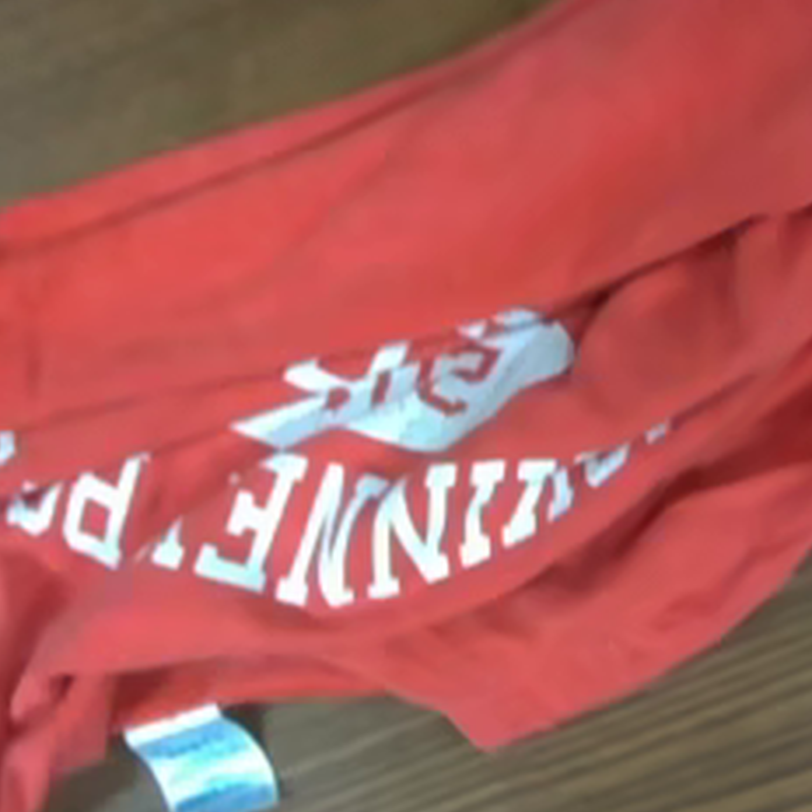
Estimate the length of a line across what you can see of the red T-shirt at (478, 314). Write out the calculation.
Real size ≈ 19.5 cm
Endpoints: (366, 92), (658, 670)
Size in the image = sqrt((658 - 366)^2 + (670 - 92)^2) = 648 px
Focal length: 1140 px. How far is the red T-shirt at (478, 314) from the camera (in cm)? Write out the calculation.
Depth = focal length * real size / size in the image = 1140 * 19.5 / 648 = 34.3 cm
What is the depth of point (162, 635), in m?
0.31
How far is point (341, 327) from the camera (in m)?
0.35
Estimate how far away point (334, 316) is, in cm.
34.7
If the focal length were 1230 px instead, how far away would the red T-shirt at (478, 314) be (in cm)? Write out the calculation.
Depth = focal length * real size / size in the image = 1230 * 19.5 / 648 = 37.0 cm
